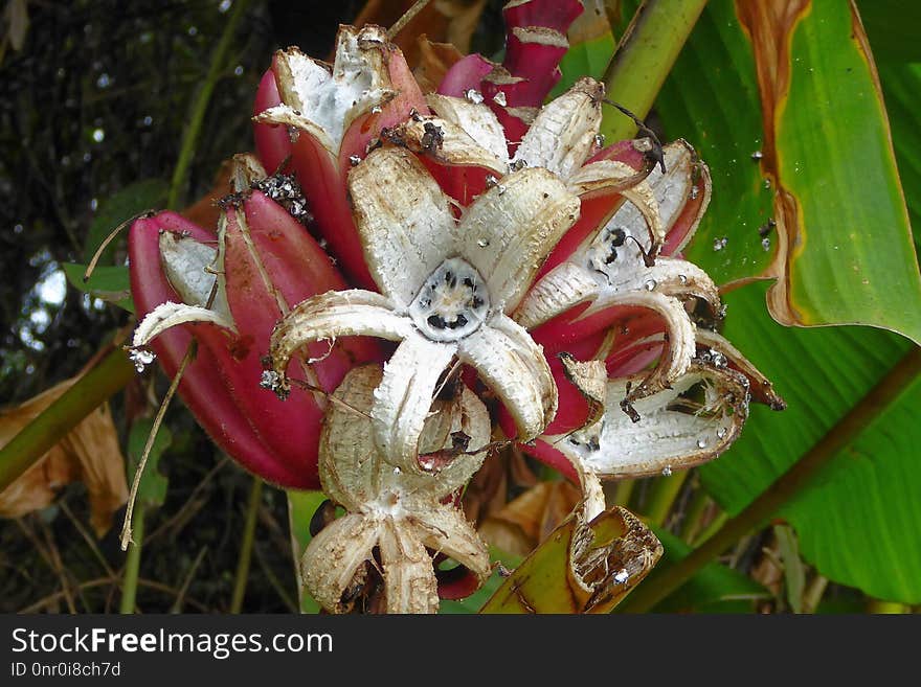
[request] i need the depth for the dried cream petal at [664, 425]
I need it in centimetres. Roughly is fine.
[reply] approx. 33 cm
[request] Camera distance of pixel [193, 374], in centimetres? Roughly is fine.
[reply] approx. 30 cm
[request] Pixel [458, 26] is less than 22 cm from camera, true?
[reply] no
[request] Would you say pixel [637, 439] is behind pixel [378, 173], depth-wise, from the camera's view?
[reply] yes
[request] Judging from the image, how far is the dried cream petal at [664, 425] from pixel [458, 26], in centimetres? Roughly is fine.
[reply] approx. 20 cm
